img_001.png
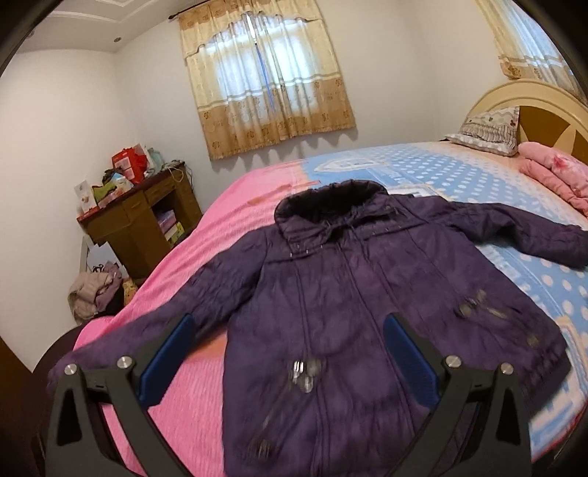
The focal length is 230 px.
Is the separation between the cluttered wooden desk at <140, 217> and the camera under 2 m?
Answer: yes
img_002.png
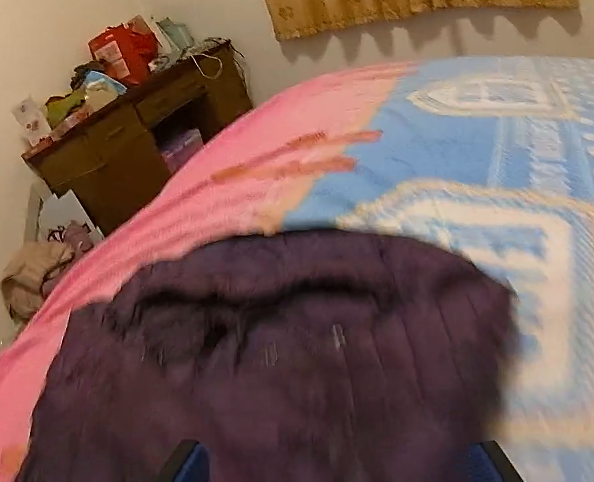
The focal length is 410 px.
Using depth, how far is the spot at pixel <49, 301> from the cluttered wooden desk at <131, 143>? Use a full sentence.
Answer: As the crow flies, the spot at pixel <49, 301> to the cluttered wooden desk at <131, 143> is 1.21 m.
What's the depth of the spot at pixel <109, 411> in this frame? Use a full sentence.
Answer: The image puts the spot at pixel <109, 411> at a depth of 0.33 m.
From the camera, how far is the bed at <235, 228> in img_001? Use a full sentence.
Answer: The distance between the lens and the bed at <235, 228> in img_001 is 0.58 m.
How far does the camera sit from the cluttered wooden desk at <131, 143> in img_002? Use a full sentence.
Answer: The range from the camera to the cluttered wooden desk at <131, 143> in img_002 is 1.65 m.
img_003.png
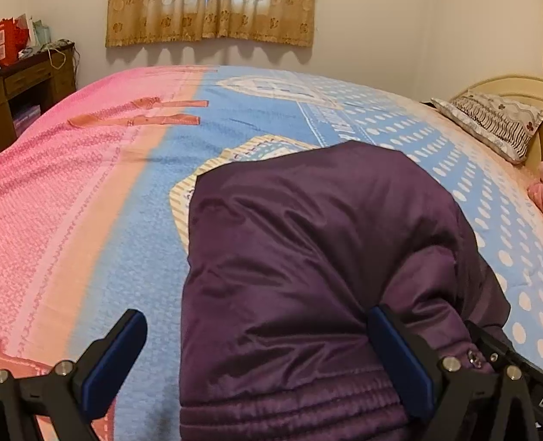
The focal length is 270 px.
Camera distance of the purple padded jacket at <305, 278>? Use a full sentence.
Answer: In camera coordinates, the purple padded jacket at <305, 278> has a depth of 0.12 m.
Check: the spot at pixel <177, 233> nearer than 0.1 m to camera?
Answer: no
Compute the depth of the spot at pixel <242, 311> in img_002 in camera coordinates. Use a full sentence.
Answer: The z-distance from the camera to the spot at pixel <242, 311> in img_002 is 0.38 m.
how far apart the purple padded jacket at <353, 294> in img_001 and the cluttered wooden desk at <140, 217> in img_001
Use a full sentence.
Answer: Between the purple padded jacket at <353, 294> in img_001 and the cluttered wooden desk at <140, 217> in img_001, the distance is 1.58 m.
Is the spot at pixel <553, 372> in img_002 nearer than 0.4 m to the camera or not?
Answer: yes
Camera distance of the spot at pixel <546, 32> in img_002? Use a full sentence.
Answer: In camera coordinates, the spot at pixel <546, 32> in img_002 has a depth of 1.42 m.
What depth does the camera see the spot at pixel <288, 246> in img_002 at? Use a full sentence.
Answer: The spot at pixel <288, 246> in img_002 lies at roughly 0.42 m from the camera.
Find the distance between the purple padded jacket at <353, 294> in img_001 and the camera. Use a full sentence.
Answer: From where the picture was taken, the purple padded jacket at <353, 294> in img_001 is about 0.29 m away.
